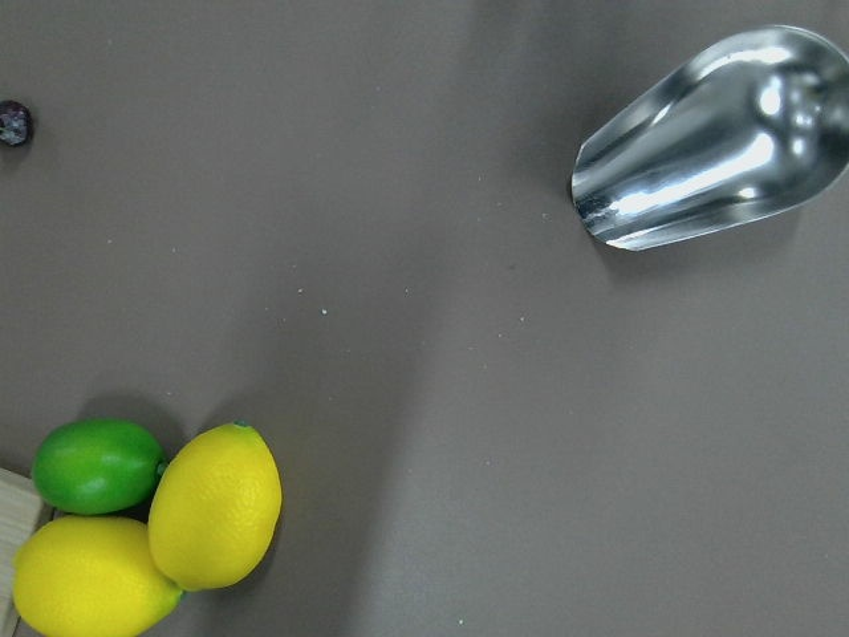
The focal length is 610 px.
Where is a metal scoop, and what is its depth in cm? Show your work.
Pixel: (711, 140)
Endpoints: (689, 60), (738, 225)
Apparent span = √((738 - 689)² + (225 - 60)²) = 172 px
Actual span ≈ 9.5 cm
Distance from the camera = focal length × actual span / apparent span = 610 × 9.5 / 172 = 33.7 cm
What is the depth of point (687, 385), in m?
0.358
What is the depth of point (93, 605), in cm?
31.6
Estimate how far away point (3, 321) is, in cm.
38.2
